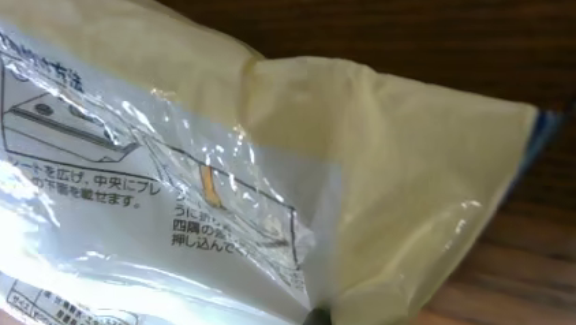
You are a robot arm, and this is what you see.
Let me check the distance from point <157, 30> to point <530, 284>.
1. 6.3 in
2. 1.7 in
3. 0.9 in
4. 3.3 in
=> 4
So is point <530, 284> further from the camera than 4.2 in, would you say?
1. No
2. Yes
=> 1
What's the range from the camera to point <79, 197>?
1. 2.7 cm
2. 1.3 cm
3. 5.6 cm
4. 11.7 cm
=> 4
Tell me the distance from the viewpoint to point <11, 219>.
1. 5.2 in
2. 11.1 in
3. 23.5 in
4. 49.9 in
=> 1
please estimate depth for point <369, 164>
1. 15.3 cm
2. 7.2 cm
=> 2
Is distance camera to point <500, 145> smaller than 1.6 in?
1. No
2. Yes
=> 1
